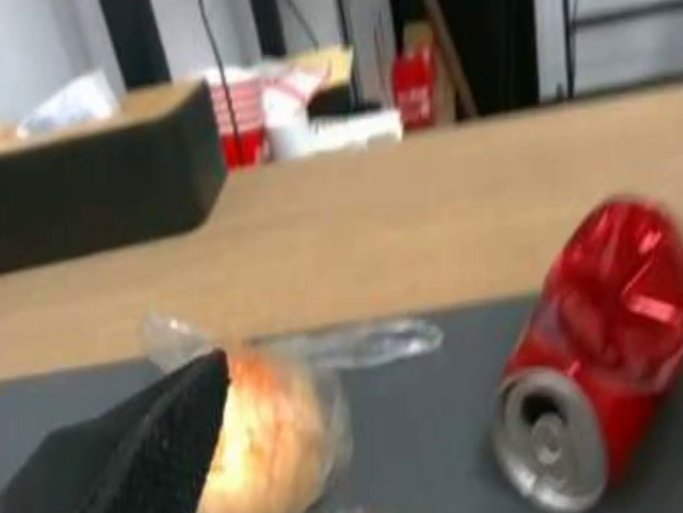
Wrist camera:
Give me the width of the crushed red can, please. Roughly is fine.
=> About 0.06 m.
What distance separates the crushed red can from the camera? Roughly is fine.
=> About 0.29 m.
